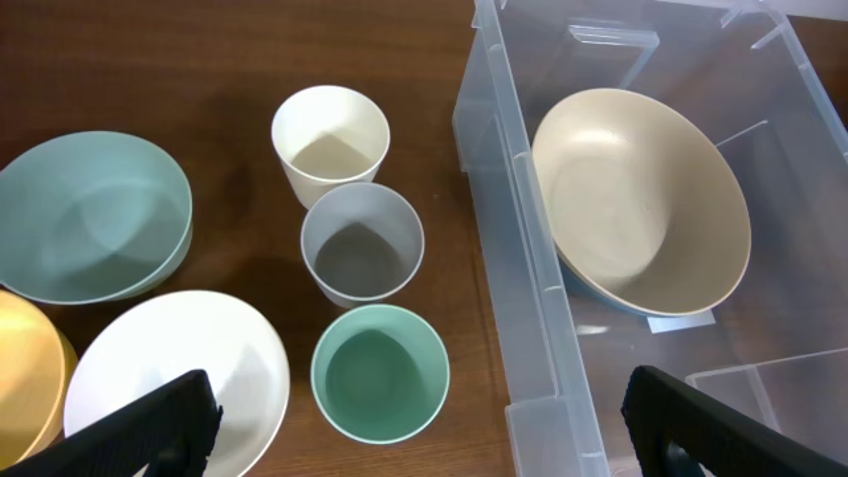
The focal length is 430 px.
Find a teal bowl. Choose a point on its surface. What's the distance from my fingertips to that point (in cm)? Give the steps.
Where the fingertips would meet: pixel (422, 392), depth ≈ 9.5 cm
Teal bowl: pixel (92, 217), depth ≈ 31.2 cm
Ahead = object depth − fingertip depth = 31.2 − 9.5 = 21.7 cm
Right of the fingertips ≈ -24.4 cm
Down from the fingertips ≈ -5.0 cm
Distance = √(ahead² + right² + down²) = √(21.7² + (-24.4)² + (-5.0)²) = 33.0 cm
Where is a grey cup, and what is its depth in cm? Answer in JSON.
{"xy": [363, 245], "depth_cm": 34.5}
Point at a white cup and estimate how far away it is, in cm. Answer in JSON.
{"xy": [331, 139], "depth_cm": 34.7}
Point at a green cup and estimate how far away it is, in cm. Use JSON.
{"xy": [380, 371], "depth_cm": 31.6}
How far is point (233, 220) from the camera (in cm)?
33.9
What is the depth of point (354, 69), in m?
0.42
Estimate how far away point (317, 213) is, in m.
0.28
